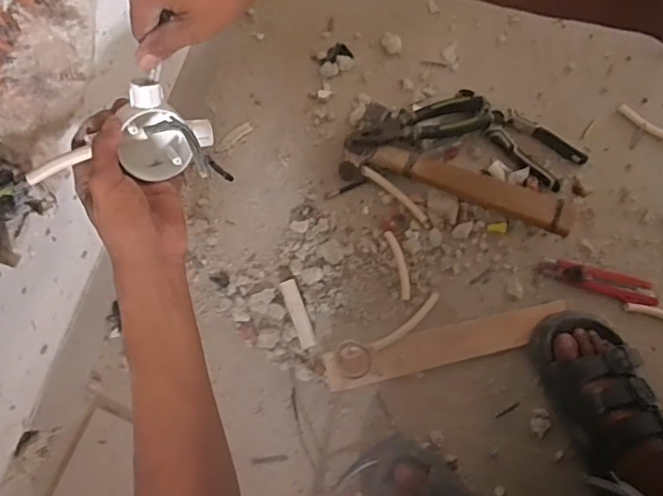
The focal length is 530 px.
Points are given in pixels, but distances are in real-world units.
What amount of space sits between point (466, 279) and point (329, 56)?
362 mm

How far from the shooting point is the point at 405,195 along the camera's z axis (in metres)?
0.693

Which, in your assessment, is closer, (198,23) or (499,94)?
(198,23)

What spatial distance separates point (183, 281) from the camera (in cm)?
41.8

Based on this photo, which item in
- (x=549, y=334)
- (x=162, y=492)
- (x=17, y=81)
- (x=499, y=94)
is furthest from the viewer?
(x=499, y=94)

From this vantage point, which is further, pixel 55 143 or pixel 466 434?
pixel 466 434

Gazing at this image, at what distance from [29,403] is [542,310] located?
1.902 ft

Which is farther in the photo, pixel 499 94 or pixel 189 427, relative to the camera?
pixel 499 94

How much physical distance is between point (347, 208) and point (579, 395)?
1.173 ft

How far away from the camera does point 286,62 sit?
75.1 centimetres

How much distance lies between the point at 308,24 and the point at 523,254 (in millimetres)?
442

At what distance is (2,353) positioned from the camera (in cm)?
46.2

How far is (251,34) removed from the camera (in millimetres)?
757

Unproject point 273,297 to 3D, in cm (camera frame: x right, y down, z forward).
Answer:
(-7.4, 6.2, 67.1)

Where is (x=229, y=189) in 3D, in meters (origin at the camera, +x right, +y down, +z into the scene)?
(-0.137, -0.078, 0.713)

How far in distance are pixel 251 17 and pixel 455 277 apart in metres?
0.466

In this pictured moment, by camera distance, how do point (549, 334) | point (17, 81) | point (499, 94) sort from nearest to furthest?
point (17, 81)
point (549, 334)
point (499, 94)

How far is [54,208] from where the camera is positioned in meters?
0.472

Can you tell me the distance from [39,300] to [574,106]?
70.1cm

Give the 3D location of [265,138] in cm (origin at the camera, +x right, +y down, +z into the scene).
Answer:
(-9.0, -14.9, 72.7)

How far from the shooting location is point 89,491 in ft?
2.005

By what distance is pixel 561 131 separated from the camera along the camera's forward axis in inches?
28.49

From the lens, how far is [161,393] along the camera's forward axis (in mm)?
380
